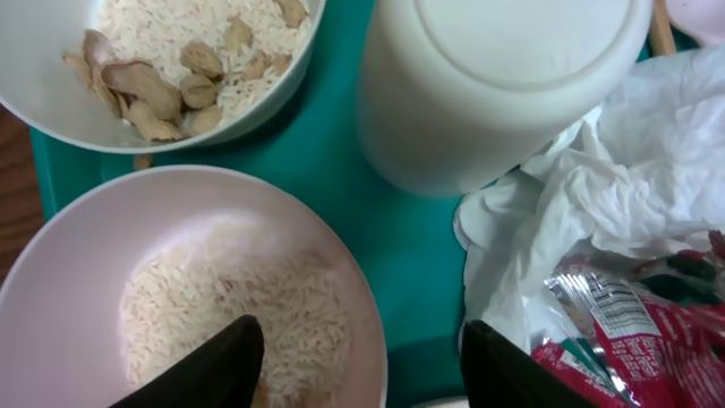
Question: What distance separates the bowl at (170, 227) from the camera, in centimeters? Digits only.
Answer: 13

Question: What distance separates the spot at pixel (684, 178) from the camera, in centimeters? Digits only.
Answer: 9

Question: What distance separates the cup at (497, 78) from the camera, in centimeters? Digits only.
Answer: 8

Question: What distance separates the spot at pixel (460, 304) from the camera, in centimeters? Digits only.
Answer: 16

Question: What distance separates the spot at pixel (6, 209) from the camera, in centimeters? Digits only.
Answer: 16

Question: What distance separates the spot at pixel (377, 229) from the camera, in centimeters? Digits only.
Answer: 16

